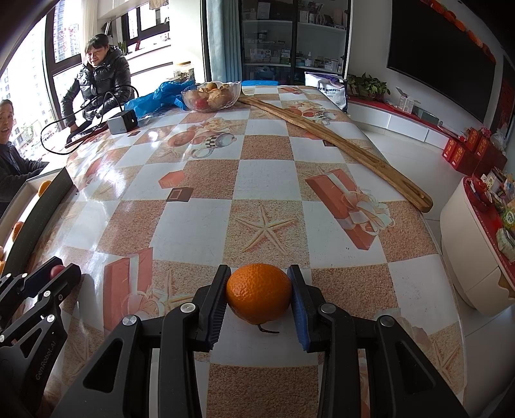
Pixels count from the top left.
Input: Please work out how wide the orange seen at (259, 293) is. Use mm.
Output: 33 millimeters.
Input: Compute the depth of the orange seen at (259, 293) in camera coordinates. Use mm.
Output: 86 millimeters.
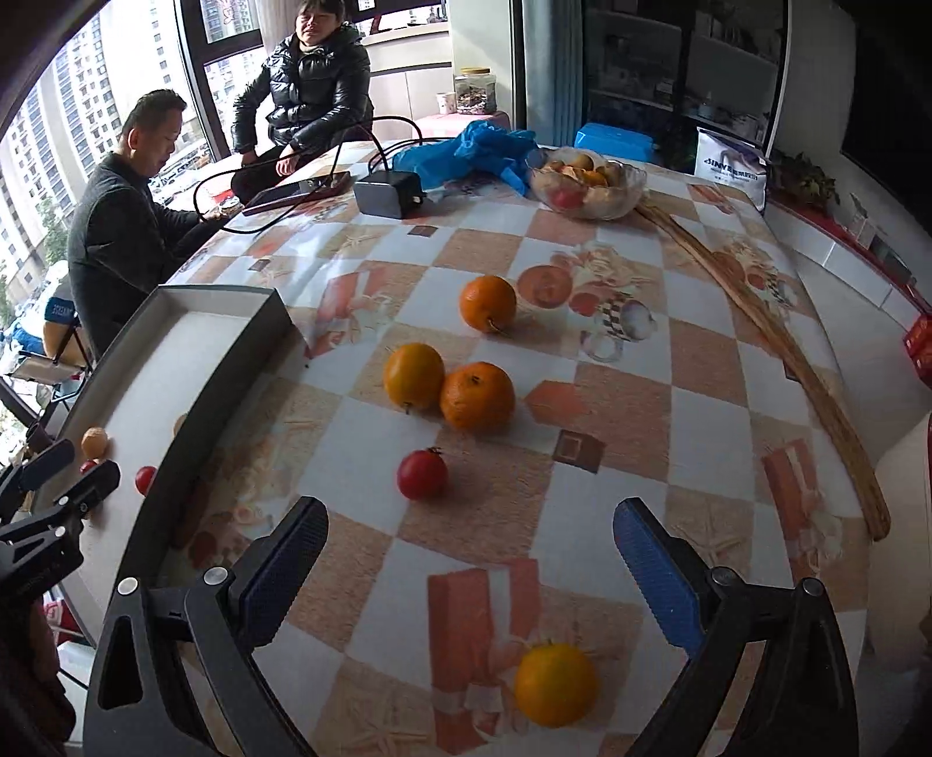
Input: Compute the depth of the yellow-orange fruit seen at (555, 685) in camera coordinates. Use mm.
Output: 99 millimeters.
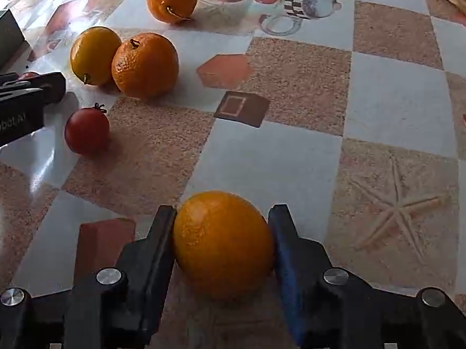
Input: Compute the depth of the yellow-orange citrus seen at (222, 242) in camera coordinates. Use mm.
Output: 93 millimeters.
